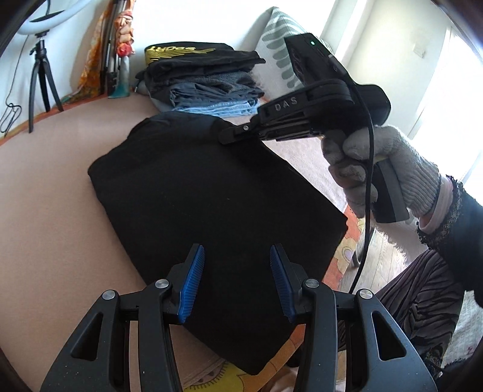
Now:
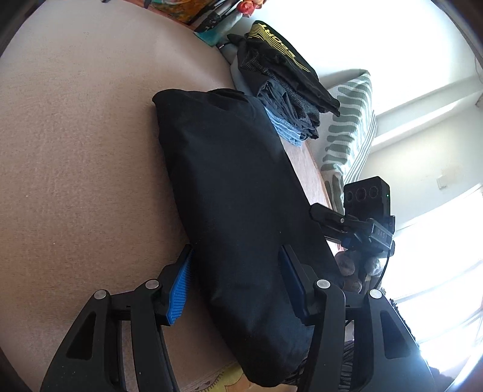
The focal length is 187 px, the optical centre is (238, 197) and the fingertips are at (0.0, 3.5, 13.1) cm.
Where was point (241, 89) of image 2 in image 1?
[163, 109]
